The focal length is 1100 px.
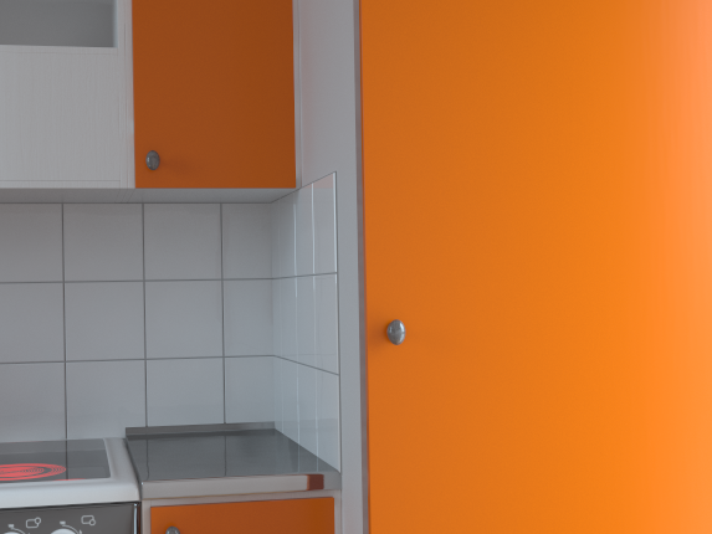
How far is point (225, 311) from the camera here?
2.64 metres

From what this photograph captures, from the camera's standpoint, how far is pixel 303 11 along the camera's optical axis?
2.29m

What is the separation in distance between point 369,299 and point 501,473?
356mm

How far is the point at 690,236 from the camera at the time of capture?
1.86 m

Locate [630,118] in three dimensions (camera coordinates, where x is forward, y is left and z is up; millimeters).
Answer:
(1848, -451, 244)

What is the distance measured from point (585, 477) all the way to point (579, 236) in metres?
0.40

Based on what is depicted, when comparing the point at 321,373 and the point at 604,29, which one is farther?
the point at 321,373

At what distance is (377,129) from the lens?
5.83ft

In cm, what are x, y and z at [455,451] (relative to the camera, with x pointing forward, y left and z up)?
(179, -16, -30)

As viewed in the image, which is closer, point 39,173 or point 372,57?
point 372,57

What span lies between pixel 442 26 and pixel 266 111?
2.00ft

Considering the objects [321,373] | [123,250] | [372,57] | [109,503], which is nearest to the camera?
[372,57]

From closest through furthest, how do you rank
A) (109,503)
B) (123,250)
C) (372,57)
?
(372,57) < (109,503) < (123,250)

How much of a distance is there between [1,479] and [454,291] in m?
0.88

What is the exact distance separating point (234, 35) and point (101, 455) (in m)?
0.92

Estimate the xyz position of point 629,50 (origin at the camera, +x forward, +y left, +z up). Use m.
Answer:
(1.85, -0.45, 0.36)

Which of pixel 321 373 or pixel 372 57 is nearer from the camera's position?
pixel 372 57

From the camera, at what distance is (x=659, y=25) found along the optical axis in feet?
6.10

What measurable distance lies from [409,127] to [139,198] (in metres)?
0.90

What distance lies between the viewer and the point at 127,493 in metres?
1.91

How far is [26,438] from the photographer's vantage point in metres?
2.51

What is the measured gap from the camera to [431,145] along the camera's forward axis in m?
1.79

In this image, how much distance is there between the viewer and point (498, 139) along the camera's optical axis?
5.94 ft
